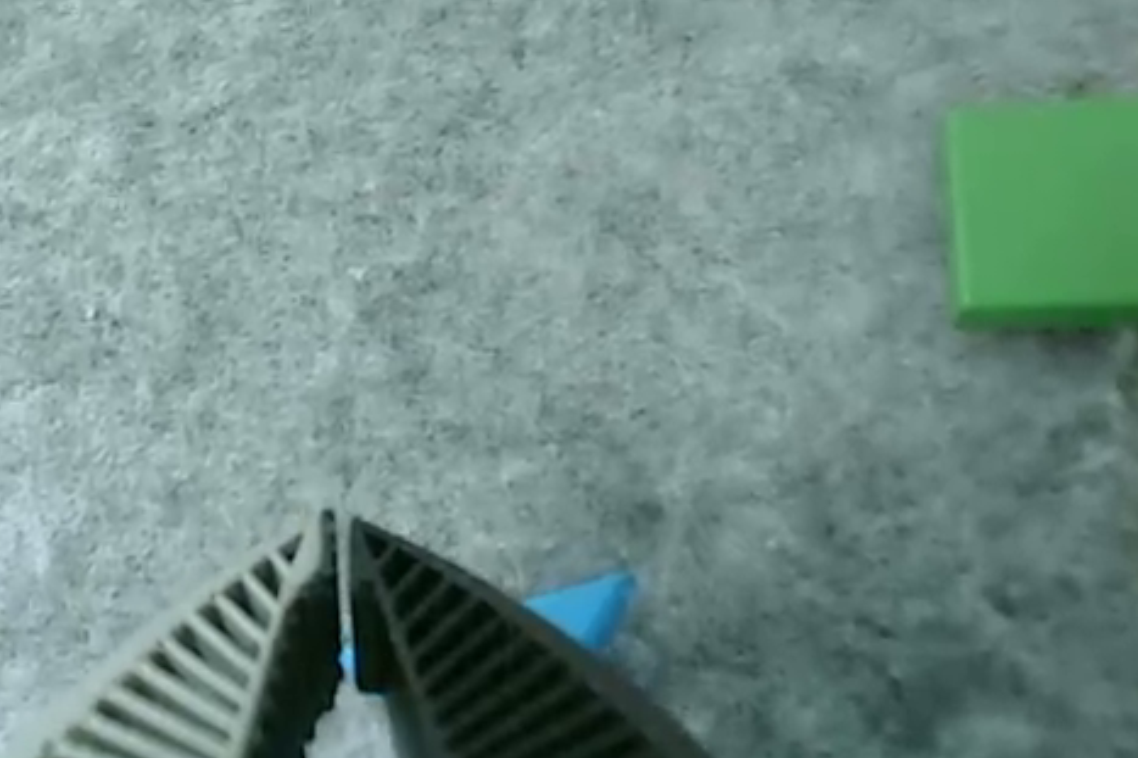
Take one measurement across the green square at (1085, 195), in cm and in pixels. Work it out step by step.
Actual size ≈ 3.5 cm
Opposite edges: (1082, 102), (1091, 326)
Size in pixels = √((1091 - 1082)² + (326 - 102)²) = 224 px
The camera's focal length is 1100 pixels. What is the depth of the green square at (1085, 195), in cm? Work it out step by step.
Depth = focal length × actual size / size in pixels = 1100 × 3.5 / 224 = 17.2 cm
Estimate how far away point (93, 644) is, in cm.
19.0
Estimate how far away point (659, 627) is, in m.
0.167
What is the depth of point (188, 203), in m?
0.217
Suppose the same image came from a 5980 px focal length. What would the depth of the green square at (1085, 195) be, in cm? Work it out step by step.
Depth = focal length × actual size / size in pixels = 5980 × 3.5 / 224 = 93.4 cm
